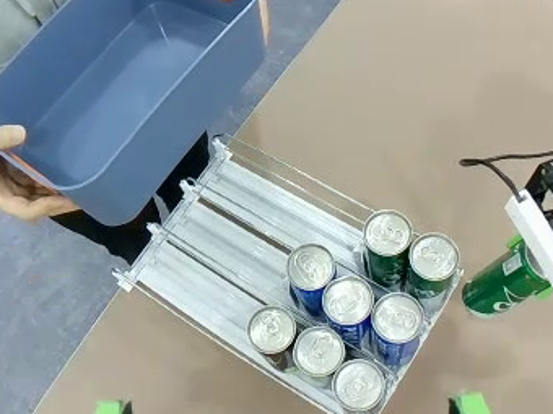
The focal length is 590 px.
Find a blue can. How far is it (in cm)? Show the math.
Location: (347, 296)
Opposite edges: (323, 307), (369, 314)
Apparent span = sqrt((369 - 323)^2 + (314 - 307)^2) = 47 px
True span ≈ 4.7 cm
Distance from the camera = focal length * true span / apparent span = 590 * 4.7 / 47 = 59.0 cm
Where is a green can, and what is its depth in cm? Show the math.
Location: (386, 231)
Opposite edges: (364, 246), (406, 252)
Apparent span = sqrt((406 - 364)^2 + (252 - 246)^2) = 42 px
True span ≈ 4.3 cm
Distance from the camera = focal length * true span / apparent span = 590 * 4.3 / 42 = 60.4 cm
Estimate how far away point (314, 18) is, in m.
2.126
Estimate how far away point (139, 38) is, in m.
0.641
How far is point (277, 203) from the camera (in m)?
0.782
